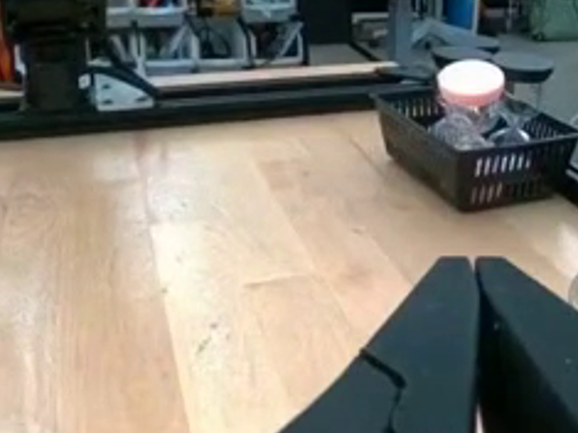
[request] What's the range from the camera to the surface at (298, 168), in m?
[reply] Maybe 0.645 meters.
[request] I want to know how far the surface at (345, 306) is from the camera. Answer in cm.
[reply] Around 46.1 centimeters.
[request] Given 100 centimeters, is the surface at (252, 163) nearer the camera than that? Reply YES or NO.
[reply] YES
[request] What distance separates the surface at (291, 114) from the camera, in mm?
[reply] 767 millimeters, roughly.
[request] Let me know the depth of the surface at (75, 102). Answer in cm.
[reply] I'd say 73.4 centimeters.
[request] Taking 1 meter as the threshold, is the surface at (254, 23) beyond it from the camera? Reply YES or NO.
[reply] YES
